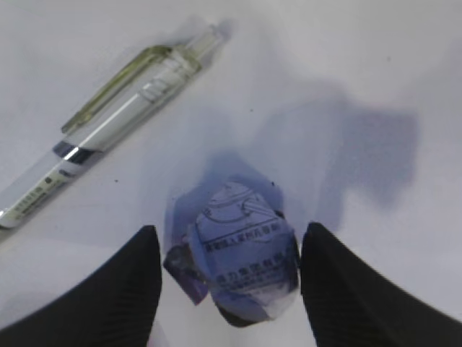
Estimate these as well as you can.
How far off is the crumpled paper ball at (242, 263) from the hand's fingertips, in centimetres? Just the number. 1.4
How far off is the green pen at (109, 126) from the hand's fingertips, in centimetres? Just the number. 5.3
